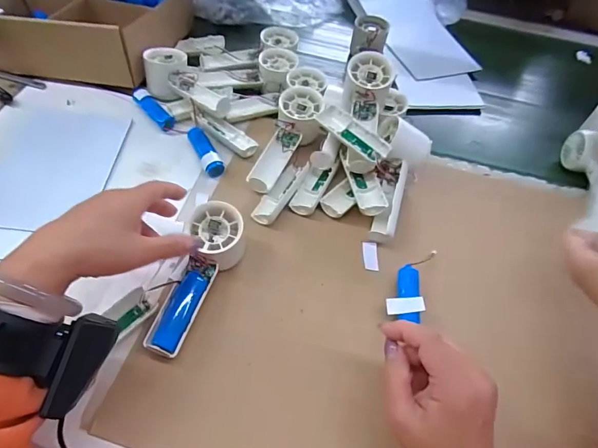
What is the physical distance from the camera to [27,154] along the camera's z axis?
0.474 meters

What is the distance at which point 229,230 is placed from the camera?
1.305 feet

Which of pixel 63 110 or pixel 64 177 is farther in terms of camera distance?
pixel 63 110

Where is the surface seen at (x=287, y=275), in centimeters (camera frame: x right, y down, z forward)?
(-1.2, 5.5, 42.8)

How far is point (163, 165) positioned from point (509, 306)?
443 millimetres

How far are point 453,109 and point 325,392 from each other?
19.26 inches

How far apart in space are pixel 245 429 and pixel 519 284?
1.096ft

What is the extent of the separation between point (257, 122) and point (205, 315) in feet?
0.931

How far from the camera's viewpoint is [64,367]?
0.272m

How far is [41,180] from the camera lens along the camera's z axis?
1.489 feet

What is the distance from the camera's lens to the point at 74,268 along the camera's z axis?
0.909 ft

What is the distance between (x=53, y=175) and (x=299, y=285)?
31.6cm

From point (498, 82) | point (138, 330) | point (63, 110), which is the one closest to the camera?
point (138, 330)

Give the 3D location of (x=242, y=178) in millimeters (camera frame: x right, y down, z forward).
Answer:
(-69, -56, 489)

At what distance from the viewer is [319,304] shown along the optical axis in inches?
16.10

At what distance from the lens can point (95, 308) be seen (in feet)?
1.298

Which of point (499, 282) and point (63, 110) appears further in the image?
point (63, 110)

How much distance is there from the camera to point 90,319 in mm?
283

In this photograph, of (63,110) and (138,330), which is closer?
(138,330)

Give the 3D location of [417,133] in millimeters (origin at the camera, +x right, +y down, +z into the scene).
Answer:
(136, -104, 468)

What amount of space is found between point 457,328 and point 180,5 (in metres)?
0.622

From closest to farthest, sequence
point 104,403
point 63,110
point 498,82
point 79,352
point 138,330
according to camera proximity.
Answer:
point 79,352 < point 104,403 < point 138,330 < point 63,110 < point 498,82

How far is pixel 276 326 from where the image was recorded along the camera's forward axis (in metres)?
0.395
